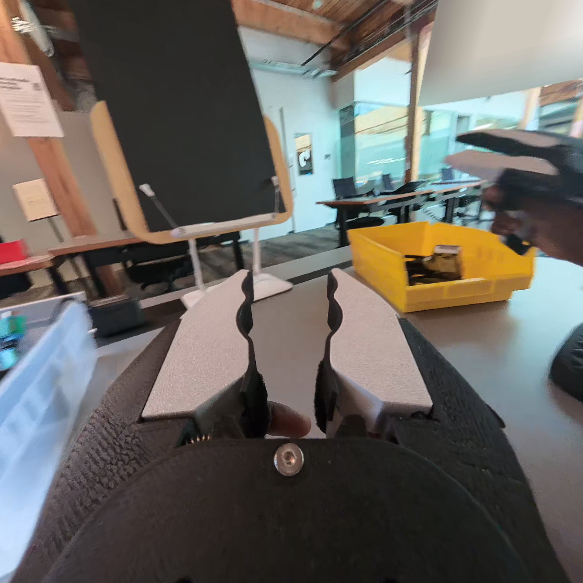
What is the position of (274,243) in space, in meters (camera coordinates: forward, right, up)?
(4.657, -0.321, 0.905)

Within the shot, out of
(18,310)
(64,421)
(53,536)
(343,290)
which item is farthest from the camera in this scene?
(18,310)

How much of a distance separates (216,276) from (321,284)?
275.4 centimetres

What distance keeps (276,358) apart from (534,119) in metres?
7.315

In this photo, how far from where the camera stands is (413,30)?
3.632m

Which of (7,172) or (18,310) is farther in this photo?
(7,172)

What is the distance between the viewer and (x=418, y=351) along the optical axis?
0.257ft

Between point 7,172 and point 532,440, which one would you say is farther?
point 7,172

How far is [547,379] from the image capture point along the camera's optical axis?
0.253m

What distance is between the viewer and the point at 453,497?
4.4 cm

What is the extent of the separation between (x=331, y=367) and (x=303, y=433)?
174 mm

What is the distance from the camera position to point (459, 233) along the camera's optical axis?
1.715 ft

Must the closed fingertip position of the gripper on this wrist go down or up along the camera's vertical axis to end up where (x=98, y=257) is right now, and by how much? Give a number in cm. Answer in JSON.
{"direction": "up", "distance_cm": 18.6}

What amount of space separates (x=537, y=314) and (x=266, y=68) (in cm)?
551.6

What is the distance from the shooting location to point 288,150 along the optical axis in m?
4.960

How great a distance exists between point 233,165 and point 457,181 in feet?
15.384

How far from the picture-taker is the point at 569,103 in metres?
4.329

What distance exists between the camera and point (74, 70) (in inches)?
167.95

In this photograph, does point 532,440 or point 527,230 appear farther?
point 527,230

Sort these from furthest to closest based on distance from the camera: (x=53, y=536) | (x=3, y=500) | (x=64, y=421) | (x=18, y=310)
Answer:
1. (x=18, y=310)
2. (x=64, y=421)
3. (x=3, y=500)
4. (x=53, y=536)

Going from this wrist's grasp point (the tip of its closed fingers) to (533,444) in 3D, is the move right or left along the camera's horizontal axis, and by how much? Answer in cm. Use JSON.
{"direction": "right", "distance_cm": 19.4}

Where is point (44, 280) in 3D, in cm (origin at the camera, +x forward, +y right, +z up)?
(356.9, -360.9, 16.2)

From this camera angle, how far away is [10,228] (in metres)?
4.226

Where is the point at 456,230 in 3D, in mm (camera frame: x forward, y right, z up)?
(531, 358, 132)

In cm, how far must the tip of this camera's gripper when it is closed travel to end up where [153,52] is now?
54.4

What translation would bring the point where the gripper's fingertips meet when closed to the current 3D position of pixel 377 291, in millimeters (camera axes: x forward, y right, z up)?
(360, 179, -9)

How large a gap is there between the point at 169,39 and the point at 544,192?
2.011ft
